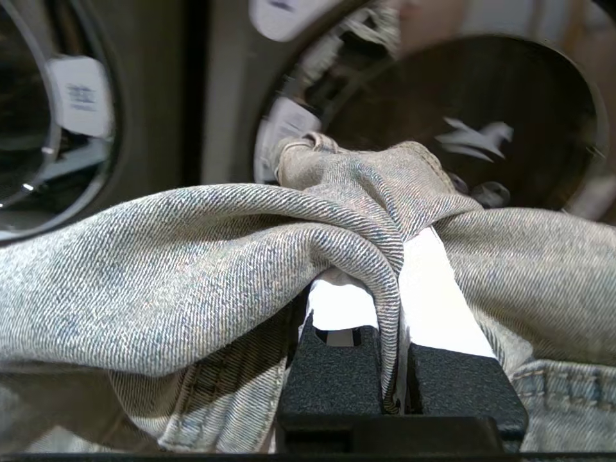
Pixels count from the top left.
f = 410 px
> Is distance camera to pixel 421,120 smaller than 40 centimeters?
No
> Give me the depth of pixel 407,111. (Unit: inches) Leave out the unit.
19.4
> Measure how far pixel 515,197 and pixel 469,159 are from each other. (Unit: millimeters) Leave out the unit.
122
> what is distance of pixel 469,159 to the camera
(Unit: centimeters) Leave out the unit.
54.7
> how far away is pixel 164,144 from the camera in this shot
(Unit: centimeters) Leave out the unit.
57.9
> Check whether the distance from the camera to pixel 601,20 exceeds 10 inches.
Yes
